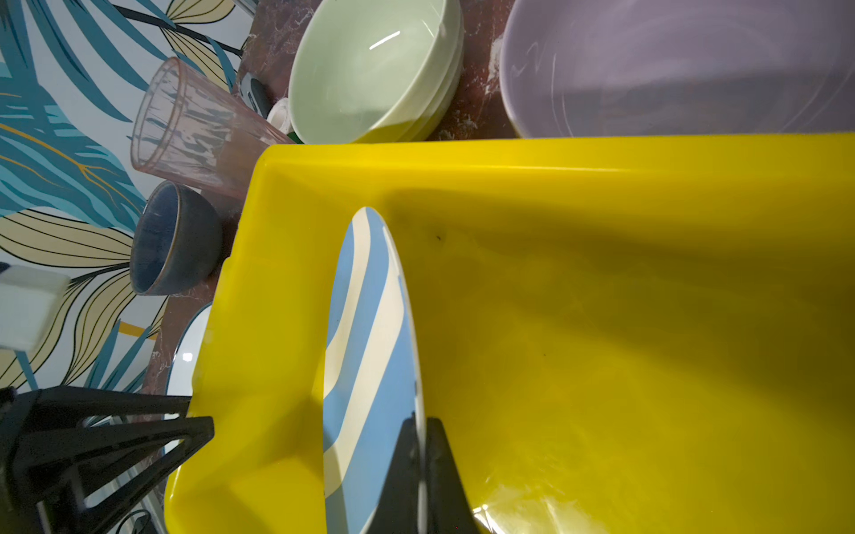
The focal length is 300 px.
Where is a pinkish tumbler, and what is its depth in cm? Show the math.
Location: (200, 139)
Opposite edges: (172, 180), (231, 96)
Span in pixels = sqrt((231 - 172)**2 + (180 - 96)**2) = 103 px
Real span ~ 7.7 cm
Depth = focal length * real span / span in pixels = 300 * 7.7 / 103 = 22.4 cm
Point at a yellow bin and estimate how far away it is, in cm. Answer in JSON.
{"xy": [630, 279], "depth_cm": 16.3}
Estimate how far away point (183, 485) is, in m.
0.203
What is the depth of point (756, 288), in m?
0.137
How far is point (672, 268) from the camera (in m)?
0.154
